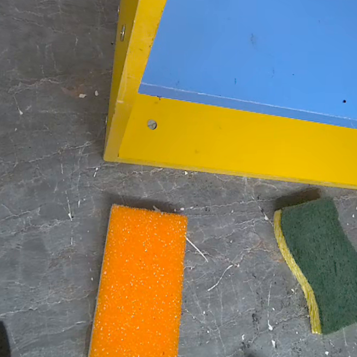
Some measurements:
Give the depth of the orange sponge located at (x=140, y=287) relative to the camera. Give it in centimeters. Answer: Around 30.9 centimeters
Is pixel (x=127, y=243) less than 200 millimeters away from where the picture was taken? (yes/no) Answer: No
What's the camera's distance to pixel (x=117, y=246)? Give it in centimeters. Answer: Around 31.2 centimeters
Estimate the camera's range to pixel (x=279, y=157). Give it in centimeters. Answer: Around 38.9 centimeters
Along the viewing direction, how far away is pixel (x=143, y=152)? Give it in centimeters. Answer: Around 35.0 centimeters
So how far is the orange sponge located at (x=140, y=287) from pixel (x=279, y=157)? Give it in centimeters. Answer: Around 19.2 centimeters
